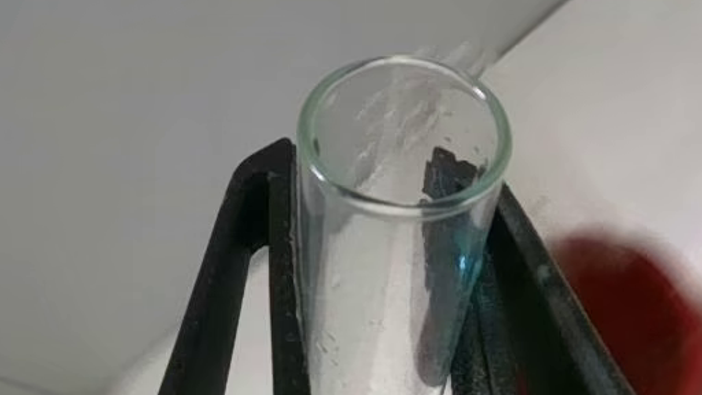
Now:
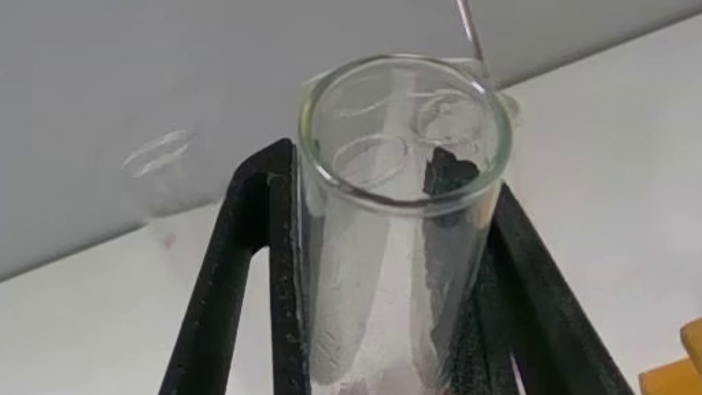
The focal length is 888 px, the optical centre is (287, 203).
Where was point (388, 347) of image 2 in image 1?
moved
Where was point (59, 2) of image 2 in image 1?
[210, 51]
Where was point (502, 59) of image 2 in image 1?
out of view
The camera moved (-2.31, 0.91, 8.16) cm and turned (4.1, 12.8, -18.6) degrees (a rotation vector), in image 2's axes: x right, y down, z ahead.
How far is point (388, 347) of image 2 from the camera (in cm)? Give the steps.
Same point in image 1: it moved, so can't triangulate
Estimated depth ≈ 10.8 cm
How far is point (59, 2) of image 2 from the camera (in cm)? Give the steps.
Same point in image 1: (210, 51)
Lens distortion: small
With the camera's turn undone = (210, 51) rotated by (-4.1, -12.8, 18.6) degrees = (53, 61)
Disparity in y = 61 − 2 = 59 px
Pixels from centre = 61 − 203 = -142 px
Depth = (focal length × move down − pixels from centre × move ahead) ÷ disparity = (888 × 0.91 − (-142) × 8.16) ÷ 59 = (808.08 − (-1158.72)) ÷ 59 = 1966.8 ÷ 59 = 33.3 cm
